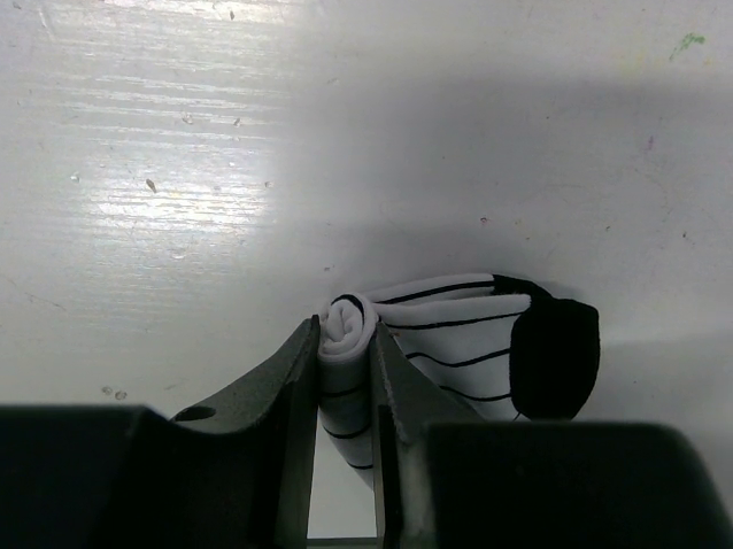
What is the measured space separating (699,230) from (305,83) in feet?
0.477

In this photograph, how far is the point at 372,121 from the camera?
0.138 metres

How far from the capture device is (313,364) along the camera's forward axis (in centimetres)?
10.2

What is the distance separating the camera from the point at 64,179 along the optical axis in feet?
0.454

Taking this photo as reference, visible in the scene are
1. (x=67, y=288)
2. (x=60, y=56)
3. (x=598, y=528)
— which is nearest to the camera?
(x=598, y=528)

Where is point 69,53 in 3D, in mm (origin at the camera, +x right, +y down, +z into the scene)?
(-83, -62, 125)

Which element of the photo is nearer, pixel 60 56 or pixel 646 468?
pixel 646 468

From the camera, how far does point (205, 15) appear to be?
0.405ft

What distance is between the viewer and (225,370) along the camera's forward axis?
170 millimetres

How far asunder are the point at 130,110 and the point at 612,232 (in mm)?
162

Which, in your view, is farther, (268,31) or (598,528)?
(268,31)

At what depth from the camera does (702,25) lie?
13.3 cm

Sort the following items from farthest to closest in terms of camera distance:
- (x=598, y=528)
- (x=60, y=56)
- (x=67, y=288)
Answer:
(x=67, y=288)
(x=60, y=56)
(x=598, y=528)

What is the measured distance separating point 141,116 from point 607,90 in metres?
0.142

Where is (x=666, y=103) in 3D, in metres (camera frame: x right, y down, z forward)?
(0.095, -0.054, 0.141)

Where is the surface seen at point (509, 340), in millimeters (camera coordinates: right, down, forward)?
(53, 25, 167)

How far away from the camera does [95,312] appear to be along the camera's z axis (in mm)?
157

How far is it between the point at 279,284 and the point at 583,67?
11.9 centimetres

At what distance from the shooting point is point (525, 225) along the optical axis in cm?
15.5

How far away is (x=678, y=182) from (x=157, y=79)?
170 mm

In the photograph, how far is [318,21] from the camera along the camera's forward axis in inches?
4.96

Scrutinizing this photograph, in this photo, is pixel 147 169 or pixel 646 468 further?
pixel 147 169

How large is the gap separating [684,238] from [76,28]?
0.205m
